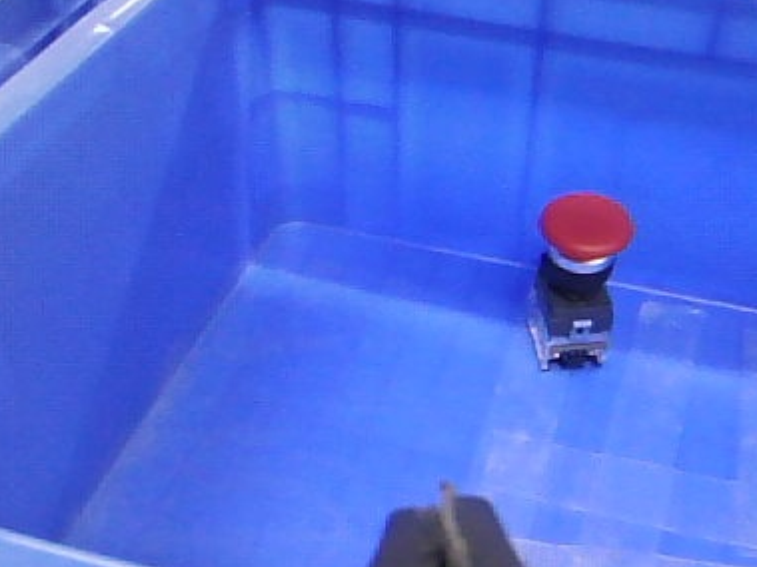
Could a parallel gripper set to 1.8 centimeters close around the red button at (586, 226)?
Nope

